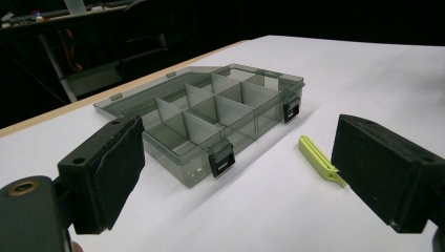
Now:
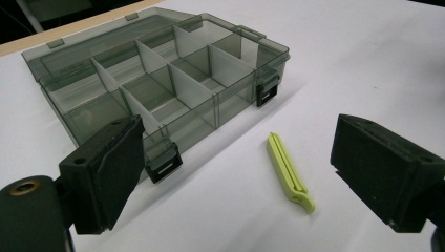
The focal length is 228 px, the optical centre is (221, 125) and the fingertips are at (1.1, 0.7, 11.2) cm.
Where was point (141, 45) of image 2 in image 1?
[189, 87]
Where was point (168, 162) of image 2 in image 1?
[225, 159]
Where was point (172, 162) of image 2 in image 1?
[227, 161]
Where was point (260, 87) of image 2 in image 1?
[286, 106]
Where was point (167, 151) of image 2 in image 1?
[226, 148]
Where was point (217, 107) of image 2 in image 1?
[257, 120]
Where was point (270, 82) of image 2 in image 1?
[293, 101]
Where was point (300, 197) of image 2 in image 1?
[334, 175]
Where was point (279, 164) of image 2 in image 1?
[313, 154]
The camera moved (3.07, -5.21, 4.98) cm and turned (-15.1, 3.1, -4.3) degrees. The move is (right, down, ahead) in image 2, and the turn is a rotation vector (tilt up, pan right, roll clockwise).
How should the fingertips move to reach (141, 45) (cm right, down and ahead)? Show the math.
Match in image 1: (189, 87)
Lens distortion: small
Corrected for the turn = (189, 87) rotated by (15.1, -3.1, 4.3) degrees = (179, 17)
Disparity in x = 179 - 141 = 38 px
Pixels from centre = 179 - 221 = -42 px
Depth = (focal length * move right - pixels from centre * move ahead) / disparity = (228 * 3.07 - (-42) * 4.98) / 38 = (699.96 - (-209.16)) / 38 = 909.12 / 38 = 23.9 cm
Right of the camera = (x - centre x) * depth / focal length = (141 - 221) * 23.9 / 228 = -8.4 cm
Down from the camera = (y - centre y) * depth / focal length = (45 - 125) * 23.9 / 228 = -8.4 cm
Offset = (right, down, depth) - fingertips = (-8.4, -8.4, 23.9) - (1.1, 0.7, 11.2) = (-9.5, -9.1, 12.7) cm
Would closing now pinch that exact spot? no
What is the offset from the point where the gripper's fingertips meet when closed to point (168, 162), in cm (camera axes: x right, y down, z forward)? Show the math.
Match in image 1: (225, 159)
Lens distortion: small
Corrected for the turn = (225, 159) rotated by (15.1, -3.1, 4.3) degrees = (212, 98)
Disparity in y = 98 - 162 = -64 px
Pixels from centre = 98 - 125 = -27 px
Depth = (focal length * move down - pixels from centre * move ahead) / disparity = (228 * (-5.21) - (-27) * 4.98) / (-64) = (-1187.88 - (-134.46)) / (-64) = -1053.42 / (-64) = 16.5 cm
Right of the camera = (x - centre x) * depth / focal length = (168 - 221) * 16.5 / 228 = -3.8 cm
Down from the camera = (y - centre y) * depth / focal length = (162 - 125) * 16.5 / 228 = 2.7 cm
Offset = (right, down, depth) - fingertips = (-3.8, 2.7, 16.5) - (1.1, 0.7, 11.2) = (-4.9, 2.0, 5.3) cm
Would closing now pinch that exact spot? no
